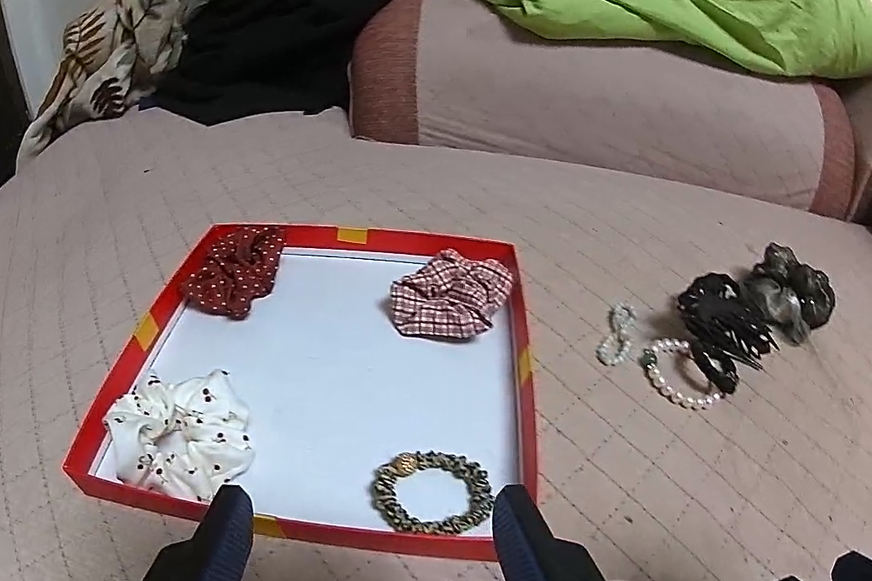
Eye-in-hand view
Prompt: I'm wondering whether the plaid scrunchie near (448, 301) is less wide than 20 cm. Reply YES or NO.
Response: YES

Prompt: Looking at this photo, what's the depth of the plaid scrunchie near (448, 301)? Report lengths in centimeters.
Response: I'd estimate 35.9 cm.

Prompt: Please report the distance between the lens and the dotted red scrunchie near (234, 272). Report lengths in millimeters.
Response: Around 364 mm.

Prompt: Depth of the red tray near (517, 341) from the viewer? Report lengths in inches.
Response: I'd estimate 13.6 in.

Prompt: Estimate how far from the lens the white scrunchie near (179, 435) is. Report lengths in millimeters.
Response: 271 mm or so.

